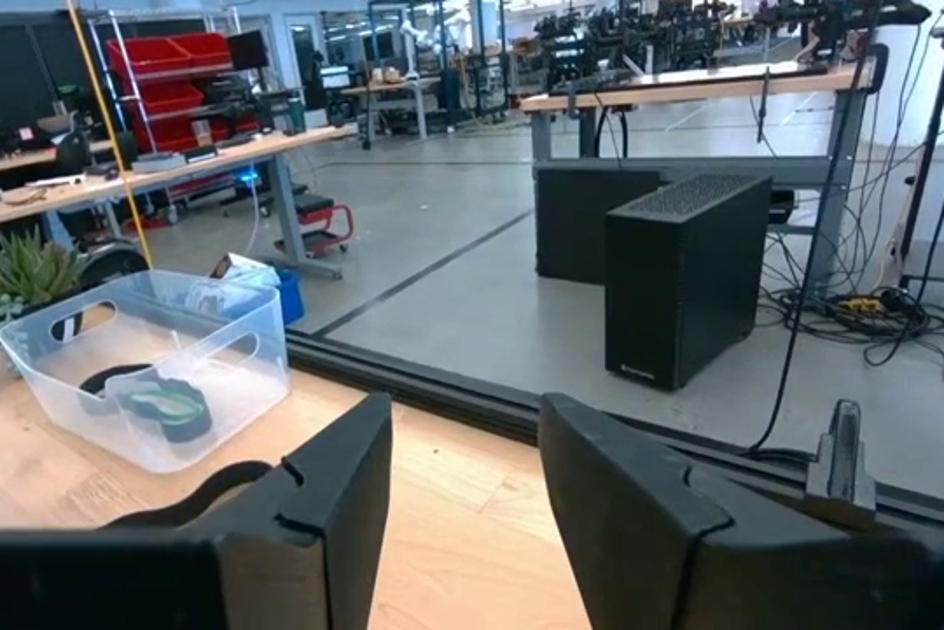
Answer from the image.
Prompt: How far ahead, along the approach direction, is the bin at pixel (166, 373) from the gripper fingers? In cm, please. Leave out the unit.
Response: 21.0

Prompt: How far should you strafe to line up with the bin at pixel (166, 373)? In cm, please. Leave out the unit. Use signs: + is right.
Response: -15.7

